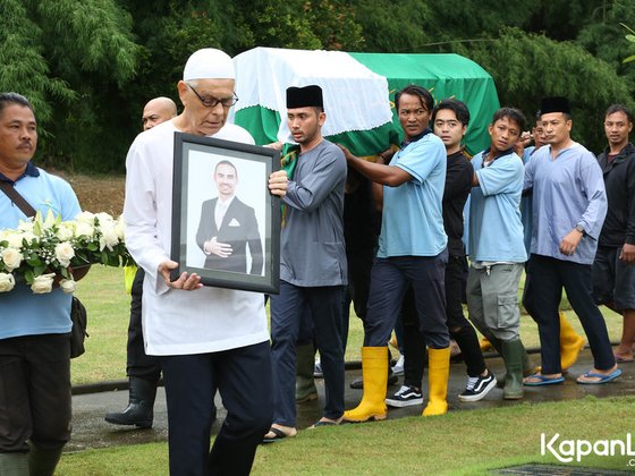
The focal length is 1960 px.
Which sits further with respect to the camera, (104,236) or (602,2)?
(602,2)

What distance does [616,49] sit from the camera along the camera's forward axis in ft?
197

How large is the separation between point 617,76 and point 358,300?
4526 centimetres

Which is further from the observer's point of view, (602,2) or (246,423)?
(602,2)

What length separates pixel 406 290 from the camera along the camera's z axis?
13.5 m

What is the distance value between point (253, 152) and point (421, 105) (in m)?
5.13

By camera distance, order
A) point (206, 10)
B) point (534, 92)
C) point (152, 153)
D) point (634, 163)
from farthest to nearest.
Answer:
point (534, 92)
point (206, 10)
point (634, 163)
point (152, 153)

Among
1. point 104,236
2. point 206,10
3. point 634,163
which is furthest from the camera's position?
point 206,10

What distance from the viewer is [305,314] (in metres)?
12.8

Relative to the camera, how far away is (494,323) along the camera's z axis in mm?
14597

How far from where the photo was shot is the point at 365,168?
41.3 feet

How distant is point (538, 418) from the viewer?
12830mm

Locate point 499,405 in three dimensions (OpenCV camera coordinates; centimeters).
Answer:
(130, 120, 1406)

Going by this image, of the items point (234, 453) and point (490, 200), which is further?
point (490, 200)

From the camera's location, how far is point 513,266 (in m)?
14.5

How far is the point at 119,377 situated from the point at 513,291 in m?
3.33

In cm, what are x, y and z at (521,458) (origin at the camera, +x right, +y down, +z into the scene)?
(110, 120, 1063)

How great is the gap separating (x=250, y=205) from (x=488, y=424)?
4.87m

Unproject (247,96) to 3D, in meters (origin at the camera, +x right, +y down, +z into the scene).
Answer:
(-0.65, -1.31, 18.19)

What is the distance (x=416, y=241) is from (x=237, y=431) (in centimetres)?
508

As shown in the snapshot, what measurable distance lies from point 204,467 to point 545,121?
7166mm

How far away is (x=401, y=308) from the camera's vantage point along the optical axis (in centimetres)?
1440

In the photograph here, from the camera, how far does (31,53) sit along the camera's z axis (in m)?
37.7
